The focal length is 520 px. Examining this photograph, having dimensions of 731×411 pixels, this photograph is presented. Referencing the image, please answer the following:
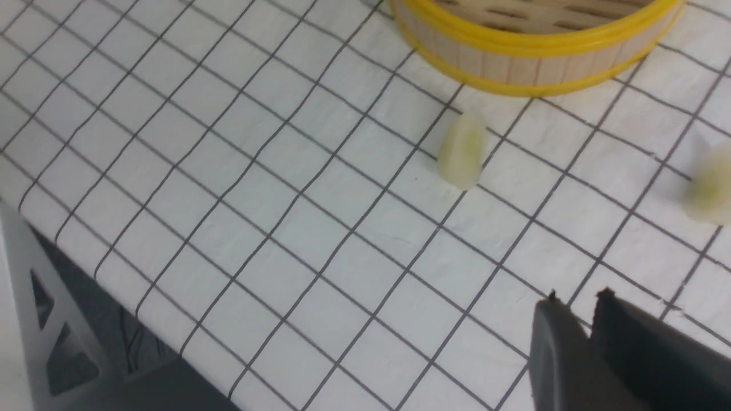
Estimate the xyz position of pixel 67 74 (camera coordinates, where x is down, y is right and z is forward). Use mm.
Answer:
(-124, -272, 457)

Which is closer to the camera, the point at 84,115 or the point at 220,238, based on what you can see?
the point at 220,238

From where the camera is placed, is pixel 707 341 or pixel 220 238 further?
pixel 220 238

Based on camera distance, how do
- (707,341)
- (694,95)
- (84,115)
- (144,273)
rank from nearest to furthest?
(707,341) < (694,95) < (144,273) < (84,115)

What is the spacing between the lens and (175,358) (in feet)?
1.512

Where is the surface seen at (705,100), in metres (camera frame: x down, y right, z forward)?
(-0.078, 0.223, 0.353)

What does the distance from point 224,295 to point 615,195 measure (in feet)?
0.916

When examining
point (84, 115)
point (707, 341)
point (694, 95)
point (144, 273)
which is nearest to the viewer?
point (707, 341)

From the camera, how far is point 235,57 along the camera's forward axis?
1.404 feet

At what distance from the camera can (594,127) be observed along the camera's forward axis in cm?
36.1

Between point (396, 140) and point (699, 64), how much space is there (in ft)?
0.707

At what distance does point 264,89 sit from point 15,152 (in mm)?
226

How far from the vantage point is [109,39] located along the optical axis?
45.9 centimetres

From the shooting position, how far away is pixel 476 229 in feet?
1.164

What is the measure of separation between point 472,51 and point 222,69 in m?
0.209

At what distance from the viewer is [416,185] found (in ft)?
1.215

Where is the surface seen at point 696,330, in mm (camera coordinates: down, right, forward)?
(70, 194, 316)

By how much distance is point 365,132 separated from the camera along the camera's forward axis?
0.388m

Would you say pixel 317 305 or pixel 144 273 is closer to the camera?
pixel 317 305

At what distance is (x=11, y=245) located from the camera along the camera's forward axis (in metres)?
0.451

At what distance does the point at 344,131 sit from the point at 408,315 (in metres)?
0.146

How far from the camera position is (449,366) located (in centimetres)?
33.5
